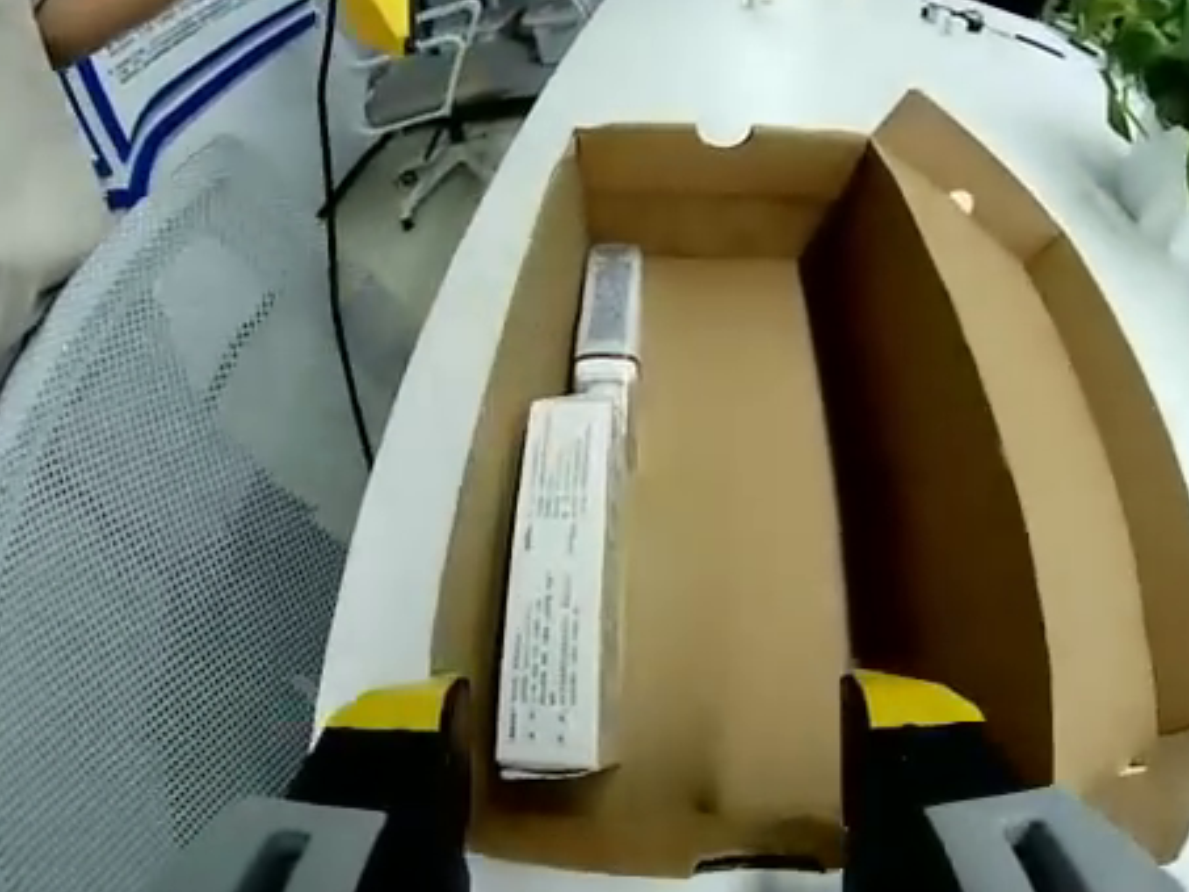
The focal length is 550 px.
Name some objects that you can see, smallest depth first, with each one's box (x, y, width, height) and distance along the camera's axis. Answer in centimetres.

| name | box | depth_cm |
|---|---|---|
| white rectangular box | [496, 396, 129, 383] | 14.1 |
| white rectangular box | [575, 244, 68, 121] | 25.9 |

